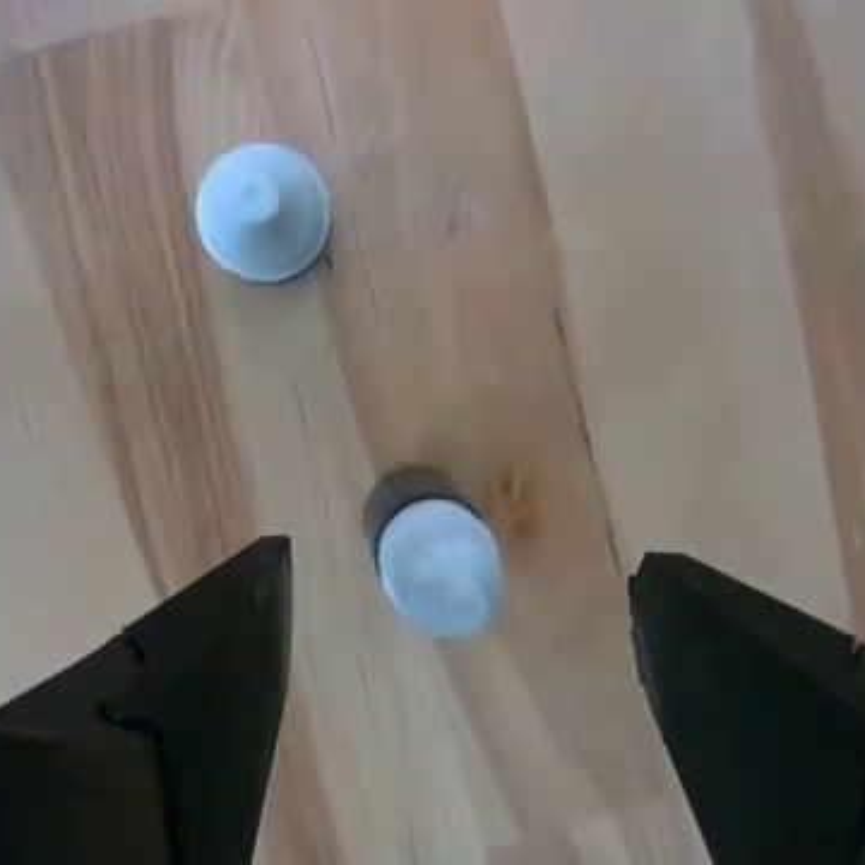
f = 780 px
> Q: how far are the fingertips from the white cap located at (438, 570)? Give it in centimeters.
0.7
